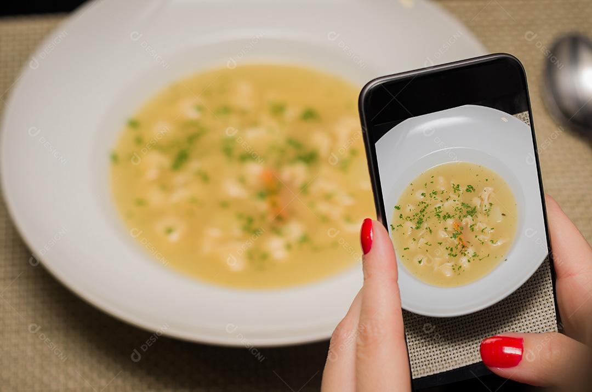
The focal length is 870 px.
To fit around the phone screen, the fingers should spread 63 mm.
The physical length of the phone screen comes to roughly 119 mm.
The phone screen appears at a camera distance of 332 mm.
